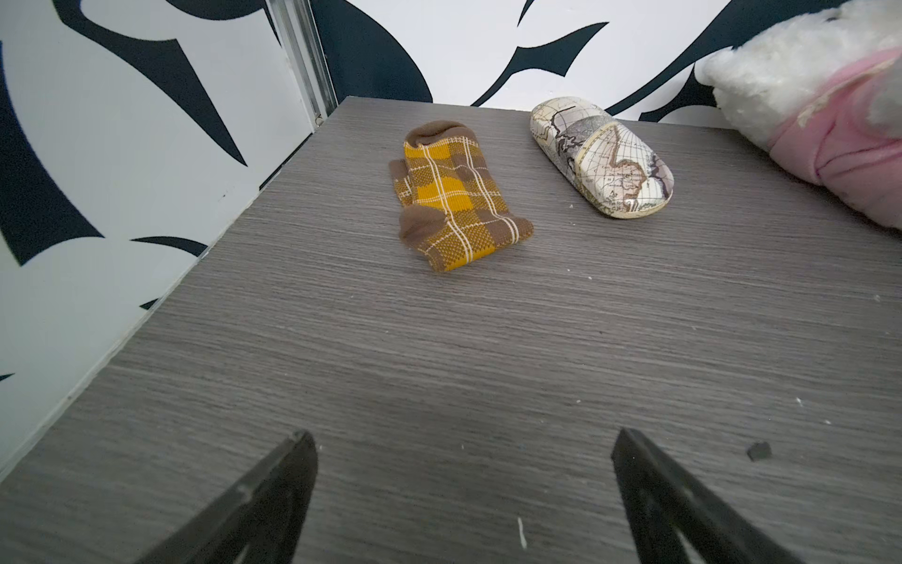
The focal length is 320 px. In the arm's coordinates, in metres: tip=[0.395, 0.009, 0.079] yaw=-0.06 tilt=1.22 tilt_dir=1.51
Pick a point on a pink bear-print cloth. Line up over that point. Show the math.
Pink bear-print cloth: pixel (825, 144)
Going straight down, the gripper lands at: (459, 494)
Error right in the picture ≈ 0.287 m
Error up in the picture ≈ 0.207 m
Picture right, in the arm's axes = (cos(yaw), sin(yaw)) = (cos(-0.06), sin(-0.06)) = (0.998, -0.060)
Picture up, in the arm's axes = (-sin(yaw), cos(yaw)) = (0.060, 0.998)
Move = error right × picture right + error up × picture up = 0.287 × (0.998, -0.060) + 0.207 × (0.060, 0.998) = (0.299, 0.189) m
Target = tip + move = (0.395, 0.009) + (0.299, 0.189) = (0.694, 0.198) m
Distance to move = √(0.299² + 0.189²) = 0.354 m
Lined up before moving (within 0.02 m)? 0.354 ≥ 0.02, so no
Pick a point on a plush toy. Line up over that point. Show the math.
Plush toy: pixel (809, 85)
Going straight down, the gripper lands at: (459, 494)
Error right in the picture ≈ 0.269 m
Error up in the picture ≈ 0.234 m
Picture right, in the arm's axes = (cos(yaw), sin(yaw)) = (cos(-0.06), sin(-0.06)) = (0.998, -0.060)
Picture up, in the arm's axes = (-sin(yaw), cos(yaw)) = (0.060, 0.998)
Move = error right × picture right + error up × picture up = 0.269 × (0.998, -0.060) + 0.234 × (0.060, 0.998) = (0.283, 0.217) m
Target = tip + move = (0.395, 0.009) + (0.283, 0.217) = (0.678, 0.226) m
Distance to move = √(0.283² + 0.217²) = 0.357 m
Lined up before moving (within 0.02 m)? 0.357 ≥ 0.02, so no
